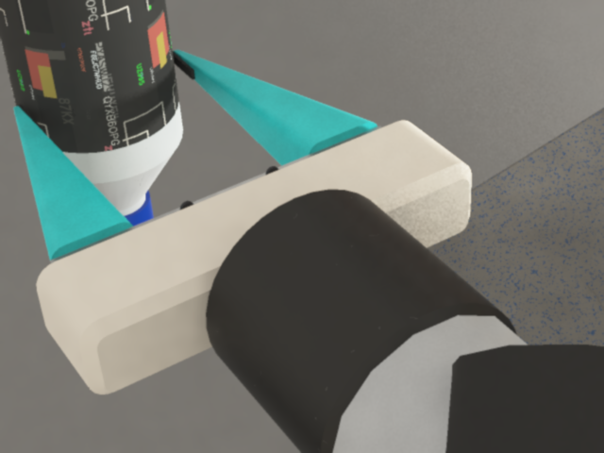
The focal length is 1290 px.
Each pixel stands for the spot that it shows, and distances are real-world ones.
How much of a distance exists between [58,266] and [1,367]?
1.451 m

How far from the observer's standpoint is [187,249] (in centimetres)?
41.3

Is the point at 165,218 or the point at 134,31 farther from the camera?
the point at 134,31

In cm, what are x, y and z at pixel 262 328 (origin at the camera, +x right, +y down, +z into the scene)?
(-1.1, 3.0, 37.7)

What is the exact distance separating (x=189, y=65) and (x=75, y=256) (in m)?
0.141

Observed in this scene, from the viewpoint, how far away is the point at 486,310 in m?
0.365

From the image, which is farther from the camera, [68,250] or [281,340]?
[68,250]

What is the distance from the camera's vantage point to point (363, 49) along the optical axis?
1.911 meters

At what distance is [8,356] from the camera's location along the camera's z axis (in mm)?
1812

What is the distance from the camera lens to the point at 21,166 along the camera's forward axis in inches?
75.63

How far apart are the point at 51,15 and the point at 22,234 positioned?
1441 mm

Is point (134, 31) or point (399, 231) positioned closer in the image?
point (399, 231)

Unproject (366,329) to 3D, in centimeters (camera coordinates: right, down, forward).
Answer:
(1.8, 2.8, 35.3)

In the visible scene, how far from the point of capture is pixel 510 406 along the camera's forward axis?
307 millimetres

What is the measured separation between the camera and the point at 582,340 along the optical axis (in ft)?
2.549

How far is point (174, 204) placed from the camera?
1862mm

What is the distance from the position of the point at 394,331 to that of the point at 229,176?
1.524 m

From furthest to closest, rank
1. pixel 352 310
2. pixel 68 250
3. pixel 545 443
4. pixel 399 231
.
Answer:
pixel 68 250, pixel 399 231, pixel 352 310, pixel 545 443

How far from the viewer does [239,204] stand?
16.95 inches

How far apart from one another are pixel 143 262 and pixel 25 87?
0.425 feet

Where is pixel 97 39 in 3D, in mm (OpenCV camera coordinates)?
(-77, -71, 484)

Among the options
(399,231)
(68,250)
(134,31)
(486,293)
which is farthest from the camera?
(486,293)

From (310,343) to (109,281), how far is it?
76mm
